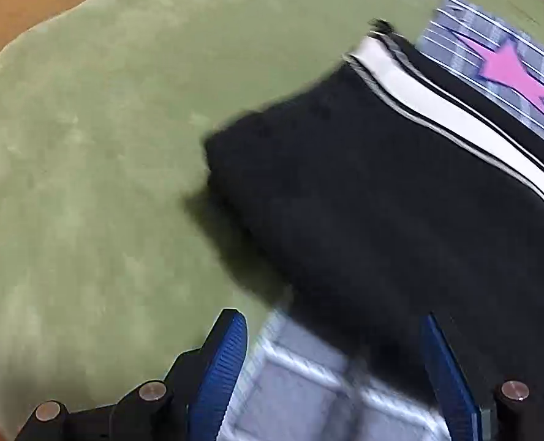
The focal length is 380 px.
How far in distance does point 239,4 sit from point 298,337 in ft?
1.01

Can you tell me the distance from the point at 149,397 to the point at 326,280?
92mm

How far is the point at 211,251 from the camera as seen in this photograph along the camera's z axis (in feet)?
0.55

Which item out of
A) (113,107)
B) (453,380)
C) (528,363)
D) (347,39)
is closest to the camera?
(453,380)

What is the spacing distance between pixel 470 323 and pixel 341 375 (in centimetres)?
6.6

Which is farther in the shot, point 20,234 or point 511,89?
point 511,89

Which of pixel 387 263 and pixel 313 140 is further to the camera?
pixel 313 140

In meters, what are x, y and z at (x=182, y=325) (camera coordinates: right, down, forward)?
(-0.037, 0.042, 0.146)

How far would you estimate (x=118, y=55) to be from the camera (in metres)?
0.24

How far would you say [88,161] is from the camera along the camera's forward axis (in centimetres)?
17.9

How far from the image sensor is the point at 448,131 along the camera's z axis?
0.22 meters

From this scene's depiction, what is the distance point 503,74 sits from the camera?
1.128 ft

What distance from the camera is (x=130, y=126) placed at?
0.656 feet

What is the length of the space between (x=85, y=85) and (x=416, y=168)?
0.693 feet

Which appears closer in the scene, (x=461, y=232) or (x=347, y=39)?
(x=461, y=232)

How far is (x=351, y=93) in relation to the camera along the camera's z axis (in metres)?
0.22

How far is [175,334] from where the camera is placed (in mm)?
143

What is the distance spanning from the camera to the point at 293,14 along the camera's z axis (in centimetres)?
32.5

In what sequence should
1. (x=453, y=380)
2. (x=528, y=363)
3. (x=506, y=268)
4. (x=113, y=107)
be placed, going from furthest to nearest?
1. (x=113, y=107)
2. (x=506, y=268)
3. (x=528, y=363)
4. (x=453, y=380)

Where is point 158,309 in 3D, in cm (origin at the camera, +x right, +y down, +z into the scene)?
(-4.7, 3.6, 14.7)

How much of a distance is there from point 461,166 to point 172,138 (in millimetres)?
170

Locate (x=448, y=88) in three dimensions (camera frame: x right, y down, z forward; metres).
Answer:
(0.124, -0.097, 0.238)

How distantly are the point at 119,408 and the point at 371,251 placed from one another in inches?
4.85
